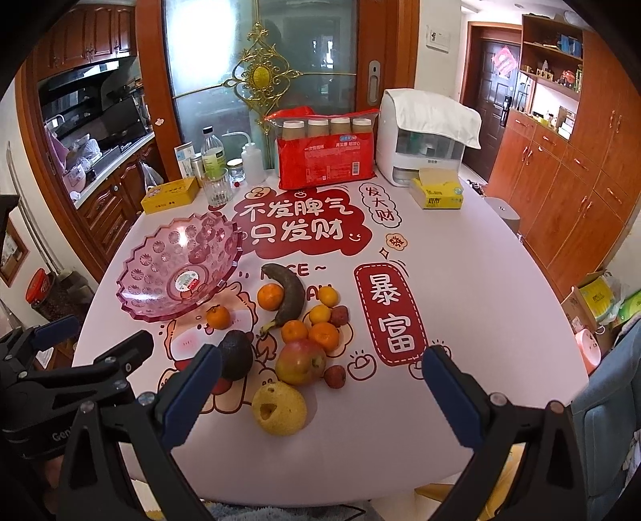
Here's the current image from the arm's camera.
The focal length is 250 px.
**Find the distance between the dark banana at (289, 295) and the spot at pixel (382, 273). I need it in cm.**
about 18.5 cm

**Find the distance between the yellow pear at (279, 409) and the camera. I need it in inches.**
about 9.8 in

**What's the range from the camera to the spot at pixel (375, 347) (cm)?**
about 36.3 cm

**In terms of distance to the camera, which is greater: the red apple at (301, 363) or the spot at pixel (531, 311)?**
the spot at pixel (531, 311)

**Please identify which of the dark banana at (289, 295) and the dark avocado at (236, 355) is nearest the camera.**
the dark avocado

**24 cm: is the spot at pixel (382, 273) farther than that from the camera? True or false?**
true

